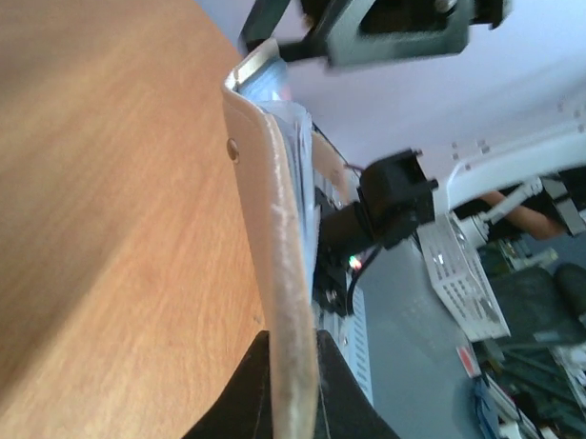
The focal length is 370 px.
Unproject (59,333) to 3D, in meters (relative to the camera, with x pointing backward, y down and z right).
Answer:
(-0.191, 0.059, -0.121)

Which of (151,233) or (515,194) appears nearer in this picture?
(151,233)

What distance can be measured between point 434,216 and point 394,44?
0.964ft

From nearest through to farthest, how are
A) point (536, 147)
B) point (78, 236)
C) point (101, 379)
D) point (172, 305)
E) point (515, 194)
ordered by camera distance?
point (101, 379) < point (78, 236) < point (172, 305) < point (536, 147) < point (515, 194)

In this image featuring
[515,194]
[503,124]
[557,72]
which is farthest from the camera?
[515,194]

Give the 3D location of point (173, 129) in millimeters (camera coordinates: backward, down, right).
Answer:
(-357, -87, -115)

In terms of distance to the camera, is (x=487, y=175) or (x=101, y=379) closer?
(x=101, y=379)

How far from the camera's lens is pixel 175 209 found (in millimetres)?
306

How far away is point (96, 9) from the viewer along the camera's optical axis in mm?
352

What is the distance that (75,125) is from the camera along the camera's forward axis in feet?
0.869

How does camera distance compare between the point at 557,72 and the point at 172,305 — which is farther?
the point at 557,72

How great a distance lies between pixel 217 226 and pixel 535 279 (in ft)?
6.873

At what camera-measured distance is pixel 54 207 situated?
222mm

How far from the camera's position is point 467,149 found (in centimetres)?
39.7

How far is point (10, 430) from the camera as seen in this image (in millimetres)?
158

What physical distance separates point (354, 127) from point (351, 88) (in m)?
0.077

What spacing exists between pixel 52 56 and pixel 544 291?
2192 millimetres

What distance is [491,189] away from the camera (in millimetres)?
391

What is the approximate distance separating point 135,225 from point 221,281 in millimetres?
82

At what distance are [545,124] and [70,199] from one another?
433 mm

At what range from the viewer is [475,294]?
2.448 ft

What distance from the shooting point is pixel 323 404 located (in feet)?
0.208

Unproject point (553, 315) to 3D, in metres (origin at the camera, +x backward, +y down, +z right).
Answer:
(-1.766, 0.458, 1.237)
